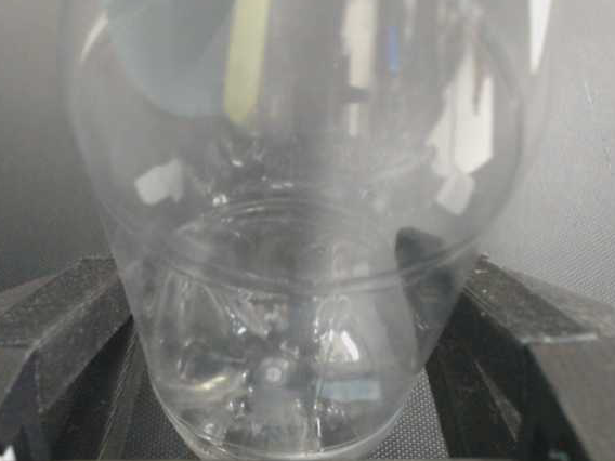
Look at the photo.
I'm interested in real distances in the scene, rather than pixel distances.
The distance from the spot at (x=578, y=185) to the spot at (x=580, y=214) is 10 millimetres.
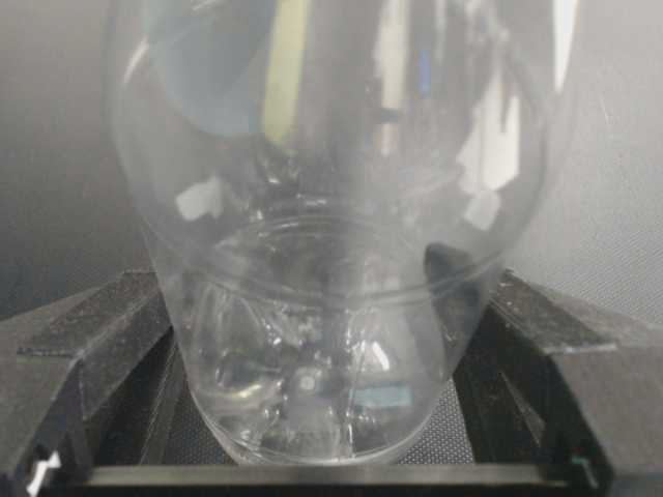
The distance from the spot at (x=612, y=257) to the spot at (x=585, y=233) is 10 millimetres.
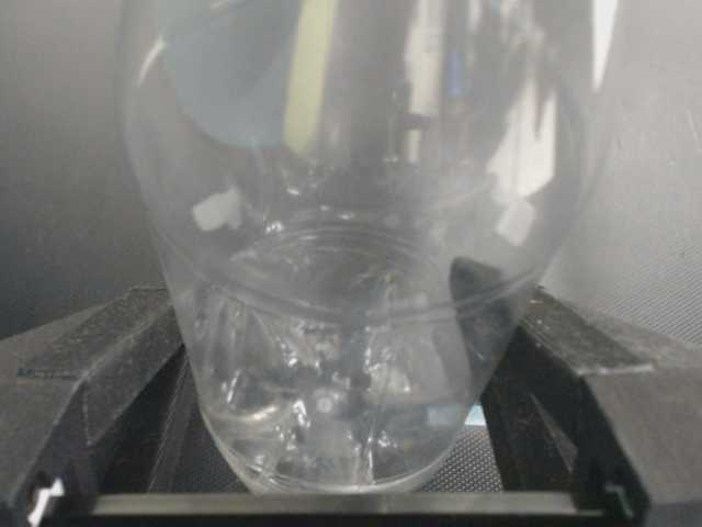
The distance from the spot at (x=694, y=291) to the spot at (x=689, y=191) is 33 millimetres.
